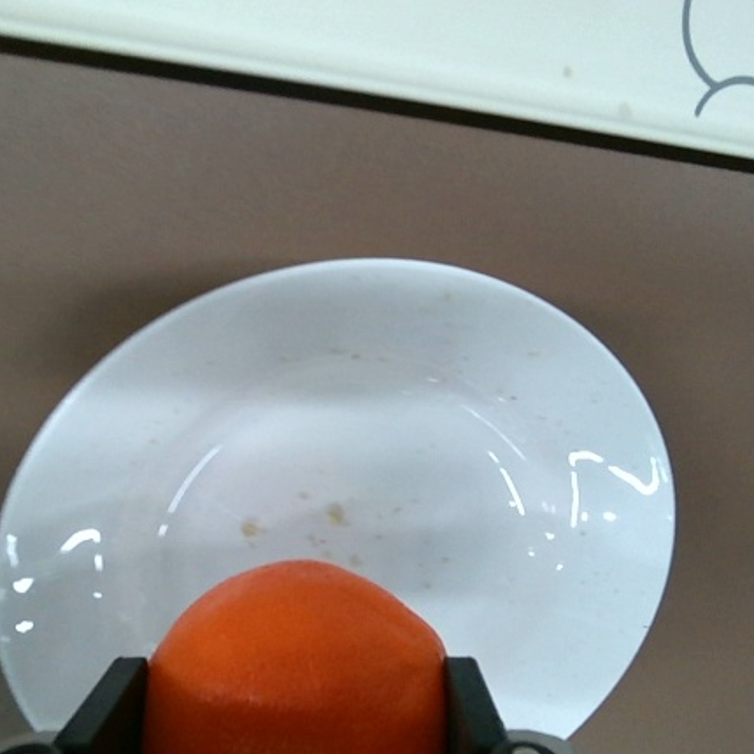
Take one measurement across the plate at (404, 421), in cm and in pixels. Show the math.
True span ≈ 21.7 cm
Edges: (8, 493), (673, 499)
Apparent span = √((673 - 8)² + (499 - 493)²) = 665 px
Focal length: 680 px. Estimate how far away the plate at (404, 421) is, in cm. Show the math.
Depth = focal length · true span / apparent span = 680 · 21.7 / 665 = 22.2 cm
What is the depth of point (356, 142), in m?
0.21
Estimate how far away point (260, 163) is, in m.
0.20
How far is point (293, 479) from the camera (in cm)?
23.8
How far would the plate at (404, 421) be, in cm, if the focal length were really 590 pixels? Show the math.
Depth = focal length · true span / apparent span = 590 · 21.7 / 665 = 19.3 cm
